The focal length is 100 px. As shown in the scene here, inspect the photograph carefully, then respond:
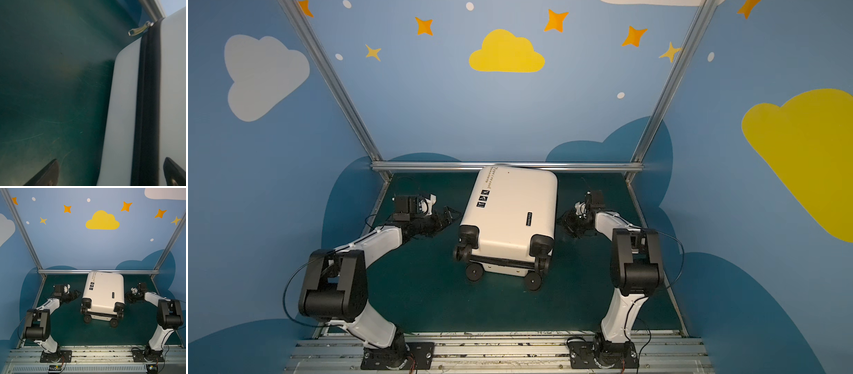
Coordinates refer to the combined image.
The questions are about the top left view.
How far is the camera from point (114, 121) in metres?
0.171

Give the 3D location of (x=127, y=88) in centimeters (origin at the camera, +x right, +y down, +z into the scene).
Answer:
(5.8, -0.6, 16.5)

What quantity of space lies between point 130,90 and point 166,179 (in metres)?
0.110

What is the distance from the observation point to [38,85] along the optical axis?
16.5 cm

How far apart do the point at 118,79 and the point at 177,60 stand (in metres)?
0.101

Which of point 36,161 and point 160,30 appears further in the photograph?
point 36,161

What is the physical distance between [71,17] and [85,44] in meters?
0.047

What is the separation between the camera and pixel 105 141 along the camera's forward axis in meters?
0.179

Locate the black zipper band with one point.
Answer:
[148, 112]

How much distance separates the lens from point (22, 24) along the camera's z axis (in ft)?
0.535

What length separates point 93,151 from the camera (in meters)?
0.201

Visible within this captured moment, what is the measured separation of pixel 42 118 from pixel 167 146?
165mm

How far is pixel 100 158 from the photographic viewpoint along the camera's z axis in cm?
20.7

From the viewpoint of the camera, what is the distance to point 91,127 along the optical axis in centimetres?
20.4

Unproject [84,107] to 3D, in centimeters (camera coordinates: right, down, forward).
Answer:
(-1.3, 2.6, 20.1)

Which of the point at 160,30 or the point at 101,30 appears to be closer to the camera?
the point at 160,30

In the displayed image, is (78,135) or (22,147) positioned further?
(78,135)

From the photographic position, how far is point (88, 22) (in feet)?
0.738
